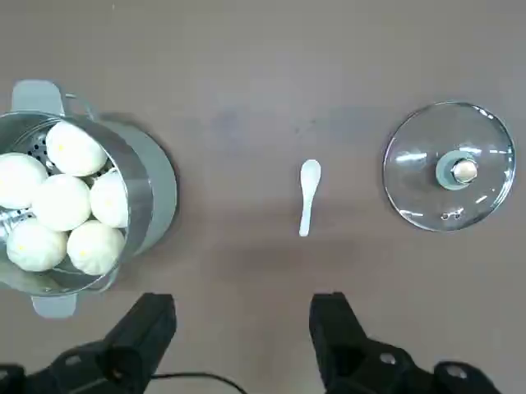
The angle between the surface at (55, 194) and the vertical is 70°.
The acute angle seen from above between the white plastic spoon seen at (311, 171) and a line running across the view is 80°.
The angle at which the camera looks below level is 81°.
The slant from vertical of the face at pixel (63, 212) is 78°.
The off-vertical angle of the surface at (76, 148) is 75°.
